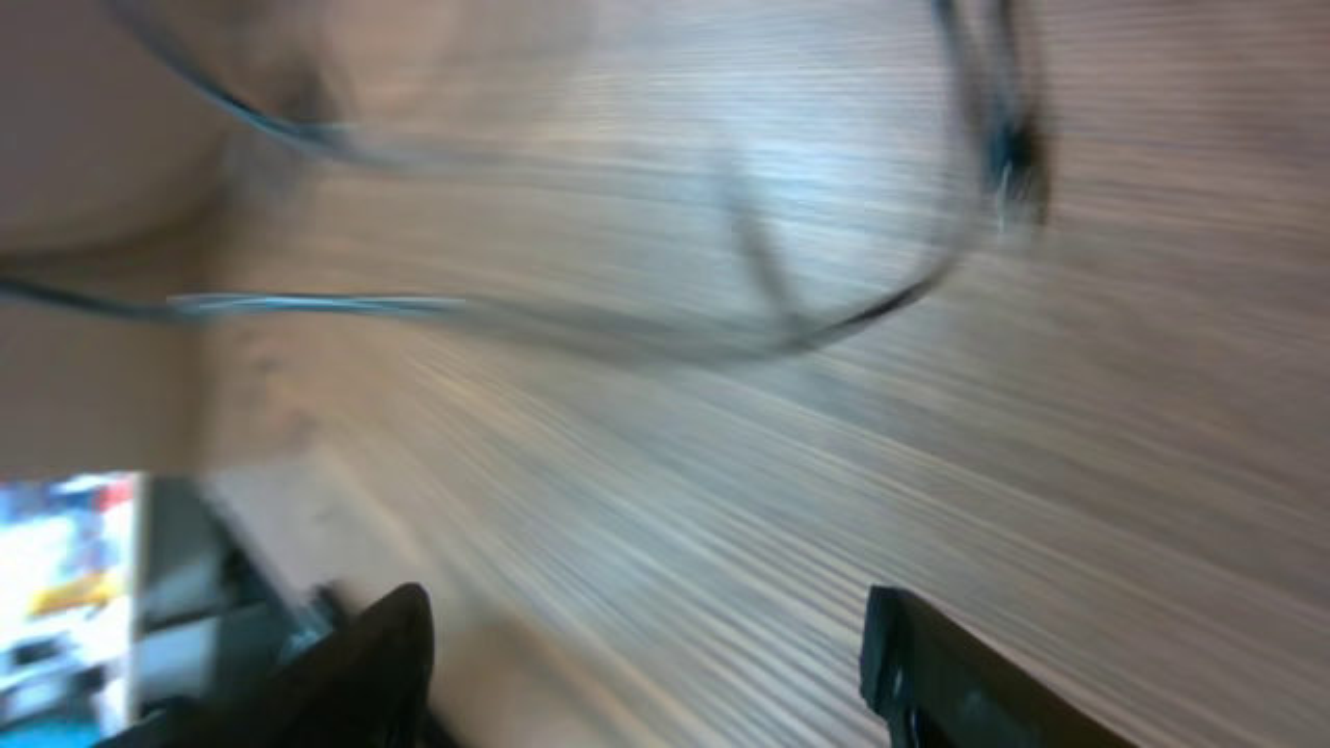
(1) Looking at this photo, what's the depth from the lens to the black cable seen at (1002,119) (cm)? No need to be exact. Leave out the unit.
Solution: 20
